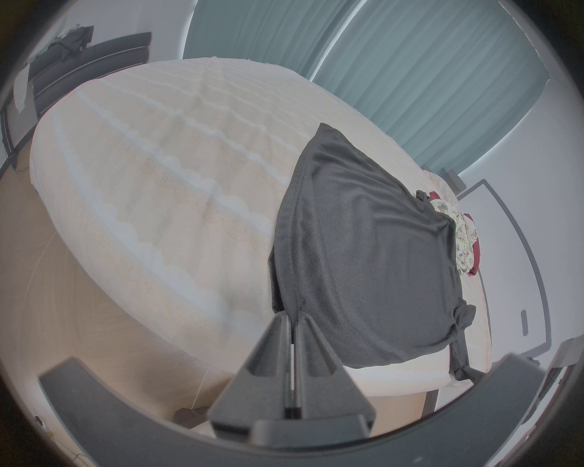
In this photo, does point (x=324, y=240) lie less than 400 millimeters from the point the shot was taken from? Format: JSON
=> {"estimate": true}
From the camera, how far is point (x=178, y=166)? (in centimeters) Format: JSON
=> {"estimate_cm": 13}
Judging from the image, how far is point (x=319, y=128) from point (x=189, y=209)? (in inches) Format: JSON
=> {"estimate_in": 12}
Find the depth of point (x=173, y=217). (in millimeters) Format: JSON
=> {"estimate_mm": 109}
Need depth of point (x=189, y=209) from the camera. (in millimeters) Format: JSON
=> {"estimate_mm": 117}
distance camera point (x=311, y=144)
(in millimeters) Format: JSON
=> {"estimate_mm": 245}
